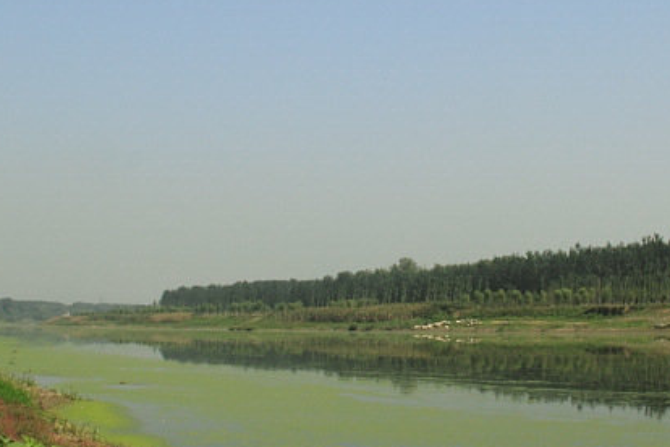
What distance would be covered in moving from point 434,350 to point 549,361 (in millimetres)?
17687

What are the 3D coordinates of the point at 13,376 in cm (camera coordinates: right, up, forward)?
(-1085, -521, 3434)

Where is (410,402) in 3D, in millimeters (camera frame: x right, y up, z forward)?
(2314, -5447, 30196)

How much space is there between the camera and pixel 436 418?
1000 inches

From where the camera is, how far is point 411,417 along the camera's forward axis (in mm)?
26005

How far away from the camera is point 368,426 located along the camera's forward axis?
24.1 m

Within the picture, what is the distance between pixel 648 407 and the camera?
2670cm

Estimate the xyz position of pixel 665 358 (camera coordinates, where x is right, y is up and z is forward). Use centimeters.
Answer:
(1695, -693, 5025)

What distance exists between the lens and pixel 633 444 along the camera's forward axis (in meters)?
19.8

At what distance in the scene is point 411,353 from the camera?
62973 mm

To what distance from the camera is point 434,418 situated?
25.4 meters

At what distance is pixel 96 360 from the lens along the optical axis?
6105 centimetres

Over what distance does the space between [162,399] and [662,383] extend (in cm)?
1737

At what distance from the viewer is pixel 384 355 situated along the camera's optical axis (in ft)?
203
